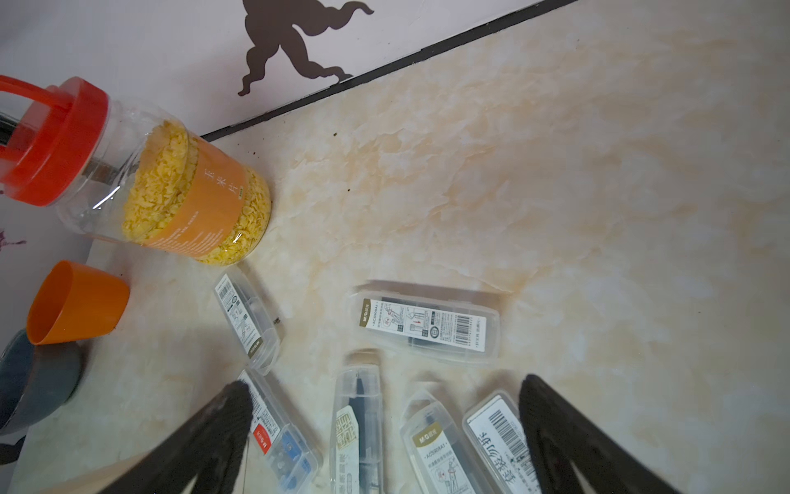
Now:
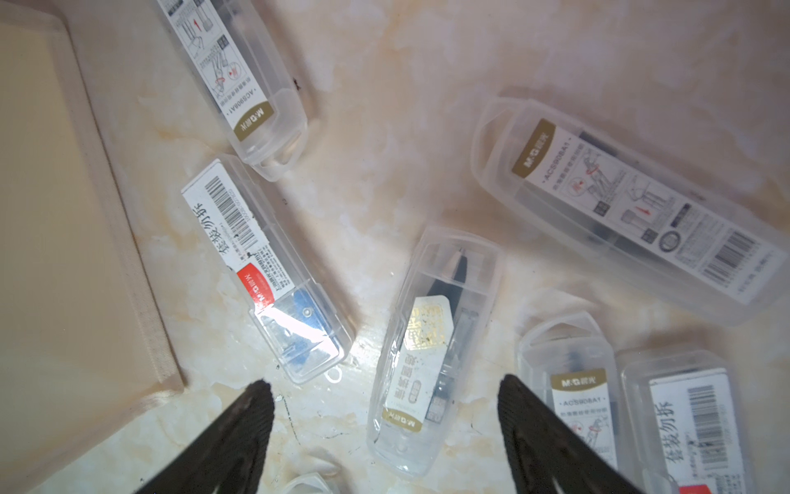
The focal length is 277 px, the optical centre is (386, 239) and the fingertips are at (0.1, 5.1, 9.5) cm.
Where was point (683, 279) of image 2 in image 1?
[449, 349]
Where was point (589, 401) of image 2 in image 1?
[439, 449]
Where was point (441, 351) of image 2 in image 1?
[355, 444]
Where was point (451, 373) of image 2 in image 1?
[368, 461]
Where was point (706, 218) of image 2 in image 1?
[443, 315]
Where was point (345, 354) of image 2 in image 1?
[317, 473]
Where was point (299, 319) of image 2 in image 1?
[285, 453]
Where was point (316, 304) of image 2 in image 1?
[294, 439]
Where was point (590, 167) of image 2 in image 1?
[389, 311]
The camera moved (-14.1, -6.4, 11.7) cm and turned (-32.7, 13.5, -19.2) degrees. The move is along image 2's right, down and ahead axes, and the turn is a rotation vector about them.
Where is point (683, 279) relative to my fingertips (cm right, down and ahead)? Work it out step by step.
Match in image 1: (449, 349)
Lens distortion: small
Without the rotation = (449, 349) rotated by (32.7, -13.5, 19.2) degrees = (370, 189)
Disparity in x = 370 - 683 = -313 px
Pixels from centre = 370 - 386 = -16 px
Depth = (focal length * move right - pixels from centre * move ahead) / disparity = (277 * (-14.1) - (-16) * 11.7) / (-313) = (-3905.7 - (-187.2)) / (-313) = -3718.5 / (-313) = 11.9 cm
Right of the camera = (x - centre x) * depth / focal length = (683 - 386) * 11.9 / 277 = 12.8 cm
Down from the camera = (y - centre y) * depth / focal length = (279 - 239) * 11.9 / 277 = 1.7 cm
From the fingertips = (right, down, depth) - fingertips = (12.8, 1.7, 11.9) - (0.1, 5.1, 9.5) = (12.7, -3.4, 2.4) cm
If I closed now, would that point be between the fingertips? no
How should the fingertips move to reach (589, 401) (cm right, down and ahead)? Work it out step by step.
Match in image 1: (439, 449)
Lens distortion: small
Without the rotation = (439, 449) rotated by (32.7, -13.5, 19.2) degrees = (334, 257)
Disparity in x = 334 - 589 = -255 px
Pixels from centre = 334 - 386 = -52 px
Depth = (focal length * move right - pixels from centre * move ahead) / disparity = (277 * (-14.1) - (-52) * 11.7) / (-255) = (-3905.7 - (-608.4)) / (-255) = -3297.3 / (-255) = 12.9 cm
Right of the camera ≈ 9.5 cm
Down from the camera ≈ 7.0 cm
From the fingertips = (right, down, depth) - fingertips = (9.5, 7.0, 12.9) - (0.1, 5.1, 9.5) = (9.4, 1.9, 3.4) cm
If I closed now, would that point be between the fingertips? no
